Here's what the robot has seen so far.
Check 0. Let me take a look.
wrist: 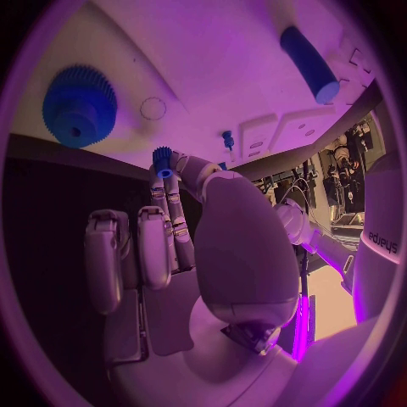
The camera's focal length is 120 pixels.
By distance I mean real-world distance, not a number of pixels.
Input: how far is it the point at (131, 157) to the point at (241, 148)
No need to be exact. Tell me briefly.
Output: Best guess: 18 cm.
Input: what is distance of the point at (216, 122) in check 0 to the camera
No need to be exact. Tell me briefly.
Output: About 12 cm.
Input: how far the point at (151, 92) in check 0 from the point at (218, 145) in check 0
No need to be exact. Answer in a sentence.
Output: I'd say 13 cm.
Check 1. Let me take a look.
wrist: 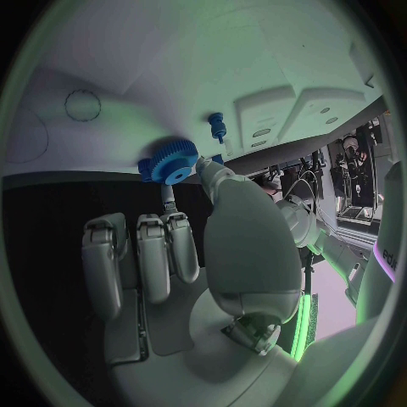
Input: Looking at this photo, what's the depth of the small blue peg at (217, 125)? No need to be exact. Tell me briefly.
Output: Around 9 cm.
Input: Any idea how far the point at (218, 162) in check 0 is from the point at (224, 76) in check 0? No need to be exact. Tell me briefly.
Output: Estimated: 18 cm.
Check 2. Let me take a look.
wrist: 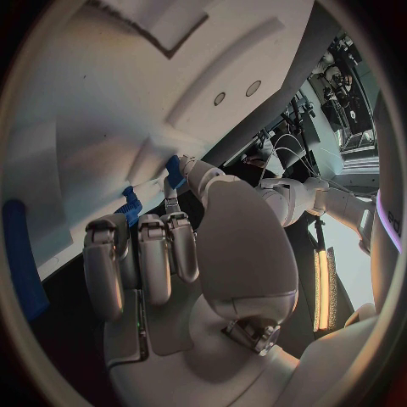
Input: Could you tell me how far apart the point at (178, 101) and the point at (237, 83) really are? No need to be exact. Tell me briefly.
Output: Straight line: 5 cm.
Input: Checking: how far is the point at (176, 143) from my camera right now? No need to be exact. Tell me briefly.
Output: 11 cm from the camera.
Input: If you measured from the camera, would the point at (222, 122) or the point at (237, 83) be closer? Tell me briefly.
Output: Looks like the point at (237, 83).
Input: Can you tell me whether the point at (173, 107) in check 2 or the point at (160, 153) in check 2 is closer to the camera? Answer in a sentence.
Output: Pretty sure it's the point at (173, 107) in check 2.
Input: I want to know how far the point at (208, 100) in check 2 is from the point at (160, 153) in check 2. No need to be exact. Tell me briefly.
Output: About 6 cm.
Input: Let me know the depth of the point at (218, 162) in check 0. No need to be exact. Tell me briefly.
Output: Roughly 24 cm.
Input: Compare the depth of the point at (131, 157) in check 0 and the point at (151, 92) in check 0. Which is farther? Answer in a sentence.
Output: The point at (131, 157) in check 0 is deeper.
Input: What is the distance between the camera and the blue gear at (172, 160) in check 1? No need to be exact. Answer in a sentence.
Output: I'd estimate 12 cm.
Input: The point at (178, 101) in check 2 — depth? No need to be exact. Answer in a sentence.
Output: Its depth is about 7 cm.
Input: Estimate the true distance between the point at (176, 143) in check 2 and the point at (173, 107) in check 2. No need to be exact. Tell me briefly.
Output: approx 4 cm
